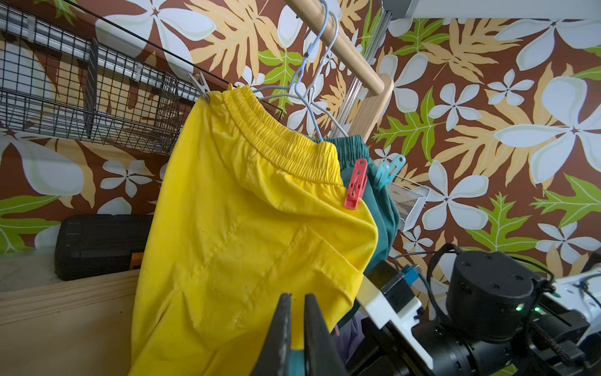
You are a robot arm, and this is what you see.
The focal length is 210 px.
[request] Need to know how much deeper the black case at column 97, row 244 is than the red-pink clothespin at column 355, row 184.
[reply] 18.4 cm
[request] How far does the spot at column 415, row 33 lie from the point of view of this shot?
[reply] 79.3 cm
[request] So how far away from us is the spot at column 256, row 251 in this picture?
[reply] 27.4 cm
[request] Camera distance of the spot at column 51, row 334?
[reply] 32.2 cm
